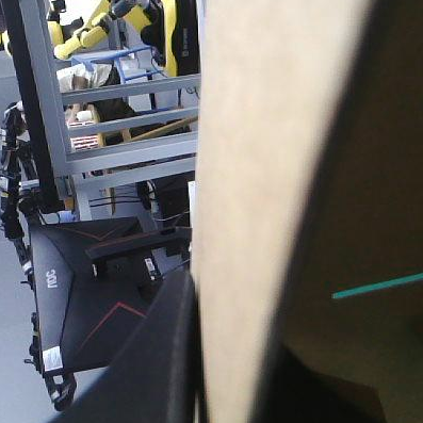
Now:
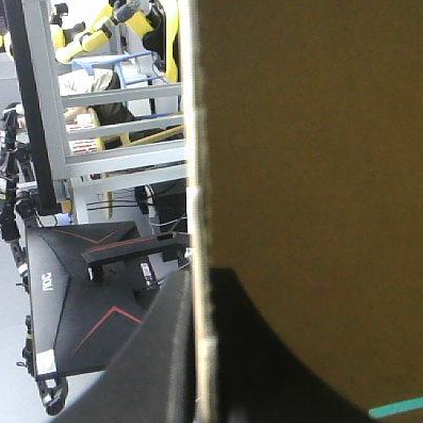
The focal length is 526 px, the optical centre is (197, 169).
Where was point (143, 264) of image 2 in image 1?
[147, 259]
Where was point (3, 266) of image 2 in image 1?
[8, 265]
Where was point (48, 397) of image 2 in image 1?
[56, 394]
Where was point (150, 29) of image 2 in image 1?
[148, 23]
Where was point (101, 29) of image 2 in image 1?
[99, 24]
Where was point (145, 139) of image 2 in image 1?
[146, 134]
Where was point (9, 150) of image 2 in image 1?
[10, 149]
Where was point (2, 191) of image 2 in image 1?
[4, 189]
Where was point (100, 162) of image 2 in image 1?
[102, 158]
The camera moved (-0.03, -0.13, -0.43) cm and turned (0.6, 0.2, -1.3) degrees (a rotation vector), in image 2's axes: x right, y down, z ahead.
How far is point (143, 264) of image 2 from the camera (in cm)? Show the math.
Same point in image 1: (147, 259)
Lens distortion: small
Without the rotation = (147, 259) rotated by (-0.6, -0.2, 1.3) degrees = (143, 264)
Shift in x = 143 - 143 = 0 px, too small to triangulate
Depth by eye ≈ 164.6 cm
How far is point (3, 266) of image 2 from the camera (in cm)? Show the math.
Same point in image 1: (8, 265)
Lens distortion: small
Without the rotation = (8, 265) rotated by (-0.6, -0.2, 1.3) degrees = (3, 266)
Shift in x = 3 - 3 = 0 px, too small to triangulate
Depth by eye ≈ 361.0 cm
